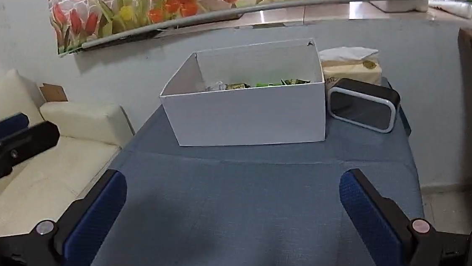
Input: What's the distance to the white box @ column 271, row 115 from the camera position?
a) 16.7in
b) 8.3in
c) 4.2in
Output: a
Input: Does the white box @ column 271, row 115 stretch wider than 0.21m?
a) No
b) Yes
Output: b
